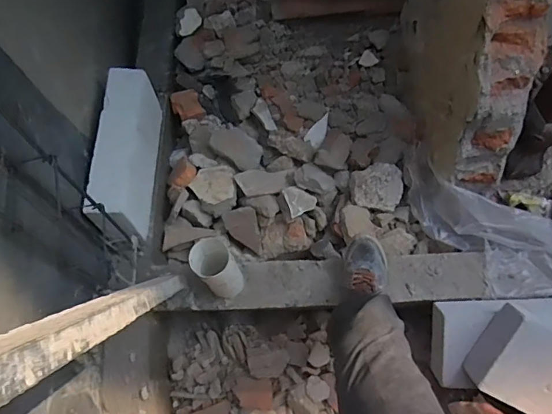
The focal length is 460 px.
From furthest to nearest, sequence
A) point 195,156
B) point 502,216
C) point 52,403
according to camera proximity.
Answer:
point 195,156 → point 502,216 → point 52,403

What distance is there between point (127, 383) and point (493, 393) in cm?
88.7

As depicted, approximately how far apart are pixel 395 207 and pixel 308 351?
0.509m

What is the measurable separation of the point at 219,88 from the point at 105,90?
39.2 cm

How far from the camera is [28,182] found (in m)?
0.885

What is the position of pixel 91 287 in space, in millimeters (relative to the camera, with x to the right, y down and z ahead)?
(-456, 199, 1149)

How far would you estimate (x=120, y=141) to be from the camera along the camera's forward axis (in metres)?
1.172

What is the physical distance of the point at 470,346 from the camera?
1150 mm

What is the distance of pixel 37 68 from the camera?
1010 millimetres

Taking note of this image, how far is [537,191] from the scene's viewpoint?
1501mm

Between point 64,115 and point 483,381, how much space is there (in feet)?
3.871

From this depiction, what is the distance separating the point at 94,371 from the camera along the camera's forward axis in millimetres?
1109

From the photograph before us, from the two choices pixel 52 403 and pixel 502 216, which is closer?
pixel 52 403

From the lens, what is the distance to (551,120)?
1285 millimetres

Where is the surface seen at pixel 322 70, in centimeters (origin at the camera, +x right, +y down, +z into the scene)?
(15.5, -45.4, 153.8)

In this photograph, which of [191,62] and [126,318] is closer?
[126,318]

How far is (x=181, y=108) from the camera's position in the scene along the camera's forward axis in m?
1.528

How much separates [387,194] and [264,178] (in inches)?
14.96

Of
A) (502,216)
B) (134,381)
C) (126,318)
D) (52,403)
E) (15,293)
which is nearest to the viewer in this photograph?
(126,318)

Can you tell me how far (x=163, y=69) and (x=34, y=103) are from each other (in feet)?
2.131

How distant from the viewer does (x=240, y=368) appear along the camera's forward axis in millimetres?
1331

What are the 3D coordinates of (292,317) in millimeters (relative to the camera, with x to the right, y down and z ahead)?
(51, 331, 1390)
